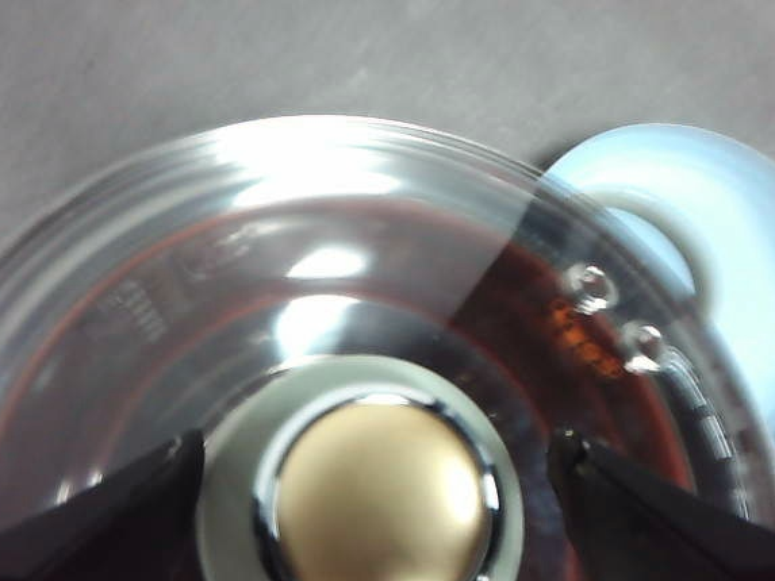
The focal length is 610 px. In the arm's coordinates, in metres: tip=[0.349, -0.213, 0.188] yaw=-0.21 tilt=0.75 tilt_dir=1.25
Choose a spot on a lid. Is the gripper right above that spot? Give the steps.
Lid: pixel (342, 269)
Spot straight below the gripper: (378, 447)
Error right in the picture ~ -0.007 m
Error up in the picture ~ 0.075 m
Picture right, in the arm's axes = (cos(yaw), sin(yaw)) = (cos(-0.21), sin(-0.21)) = (0.978, -0.208)
Picture up, in the arm's axes = (-sin(yaw), cos(yaw)) = (0.208, 0.978)
Move = error right * picture right + error up * picture up = -0.007 * (0.978, -0.208) + 0.075 * (0.208, 0.978) = (0.009, 0.075) m
Goal = tip + move = (0.349, -0.213) + (0.009, 0.075) = (0.358, -0.138) m
Length of the move = sqrt(0.009**2 + 0.075**2) = 0.076 m
Lined up (within 0.02 m)? 0.076 >= 0.02, so no
